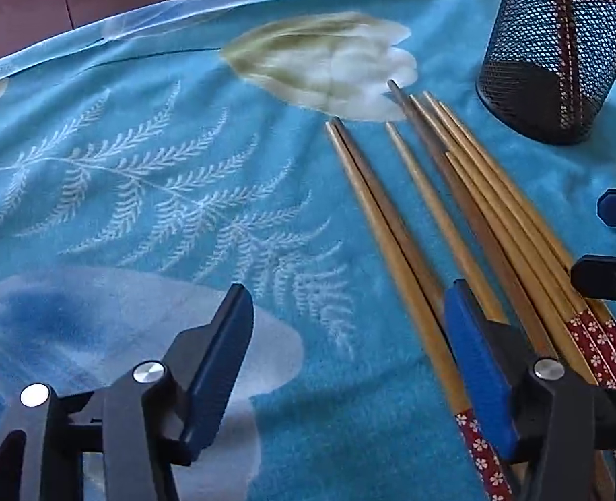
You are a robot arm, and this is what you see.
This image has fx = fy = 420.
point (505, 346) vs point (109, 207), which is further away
point (109, 207)
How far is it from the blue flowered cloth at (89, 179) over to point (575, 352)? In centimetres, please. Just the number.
22.2
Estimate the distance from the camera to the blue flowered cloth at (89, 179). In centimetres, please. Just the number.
17.7
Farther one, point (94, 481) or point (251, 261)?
point (251, 261)
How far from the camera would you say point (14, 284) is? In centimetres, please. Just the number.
14.6
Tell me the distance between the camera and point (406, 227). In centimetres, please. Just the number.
16.8
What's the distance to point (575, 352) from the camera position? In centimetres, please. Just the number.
13.0
